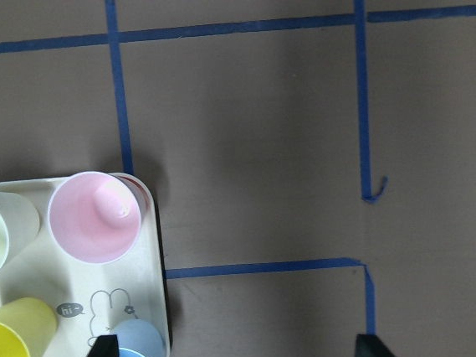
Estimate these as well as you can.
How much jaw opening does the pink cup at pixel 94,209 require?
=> 8.1 centimeters
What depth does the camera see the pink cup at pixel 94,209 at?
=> 38.0 centimeters
